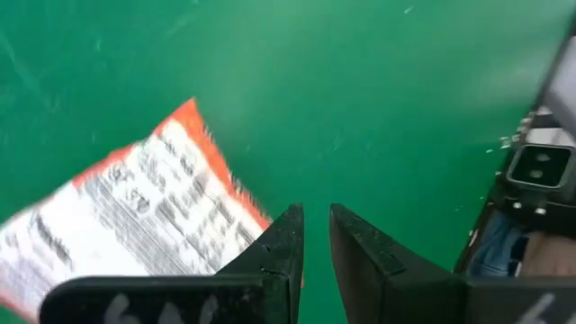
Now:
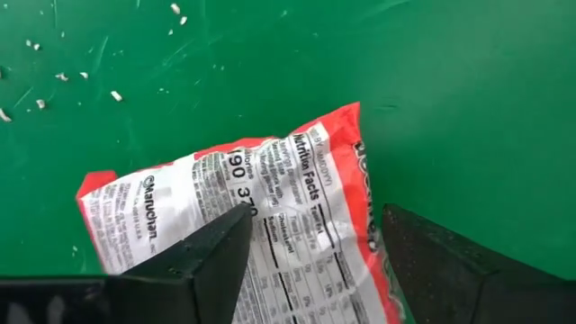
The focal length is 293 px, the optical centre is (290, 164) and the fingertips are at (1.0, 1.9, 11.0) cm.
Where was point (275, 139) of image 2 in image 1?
[140, 141]
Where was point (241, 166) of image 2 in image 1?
[121, 174]
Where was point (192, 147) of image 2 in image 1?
[62, 177]
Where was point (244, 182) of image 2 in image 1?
[129, 185]
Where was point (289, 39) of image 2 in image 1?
[111, 63]
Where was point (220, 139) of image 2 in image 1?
[86, 161]
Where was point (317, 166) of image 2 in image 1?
[183, 151]
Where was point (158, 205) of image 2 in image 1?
[57, 234]
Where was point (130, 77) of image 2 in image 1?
out of view
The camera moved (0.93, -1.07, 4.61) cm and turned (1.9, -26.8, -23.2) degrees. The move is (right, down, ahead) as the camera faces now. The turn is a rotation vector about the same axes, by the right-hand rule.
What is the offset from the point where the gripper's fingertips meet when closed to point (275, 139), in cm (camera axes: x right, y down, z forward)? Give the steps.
Match in image 1: (140, 141)
Lens distortion: small, but there's too little parallax to triangulate reliably
Depth by eye ≈ 10.4 cm
Right of the camera = (x − centre x) × depth / focal length = (275 − 290) × 10.4 / 293 = -0.5 cm
Down from the camera = (y − centre y) × depth / focal length = (139 − 164) × 10.4 / 293 = -0.9 cm
Offset = (right, down, depth) − fingertips = (-0.5, -0.9, 10.4) − (1.0, 1.9, 11.0) = (-1.5, -2.8, -0.6) cm
Between the fingers? no
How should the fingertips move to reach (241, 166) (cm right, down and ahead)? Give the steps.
Match in image 1: (121, 174)
Lens distortion: small
Without the rotation = (121, 174) rotated by (-1.9, 26.8, 23.2) degrees = (277, 149)
Shift in x = 277 − 241 = 36 px
Pixels from centre = 277 − 290 = -13 px
Depth = (focal length × move right − pixels from centre × move ahead) / shift = (293 × 0.93 − (-13) × 4.61) / 36 = (272.49 − (-59.93)) / 36 = 332.42 / 36 = 9.2 cm
Right of the camera = (x − centre x) × depth / focal length = (241 − 290) × 9.2 / 293 = -1.5 cm
Down from the camera = (y − centre y) × depth / focal length = (166 − 164) × 9.2 / 293 = 0.1 cm
Offset = (right, down, depth) − fingertips = (-1.5, 0.1, 9.2) − (1.0, 1.9, 11.0) = (-2.5, -1.8, -1.8) cm
Between the fingers? no
